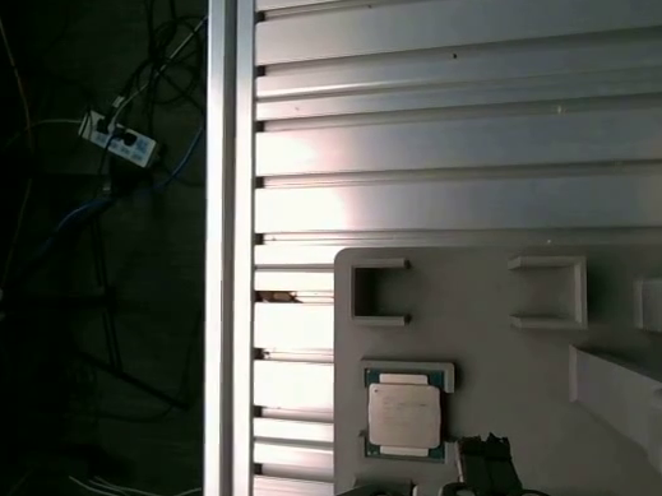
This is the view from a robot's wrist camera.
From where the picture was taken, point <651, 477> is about 10.8 inches away.
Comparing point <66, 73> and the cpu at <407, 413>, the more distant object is point <66, 73>.
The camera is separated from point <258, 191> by 13.4 inches.
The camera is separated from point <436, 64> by 12.8 inches.
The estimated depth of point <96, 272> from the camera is 46.5 inches.
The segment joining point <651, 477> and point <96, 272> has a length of 46.0 inches.
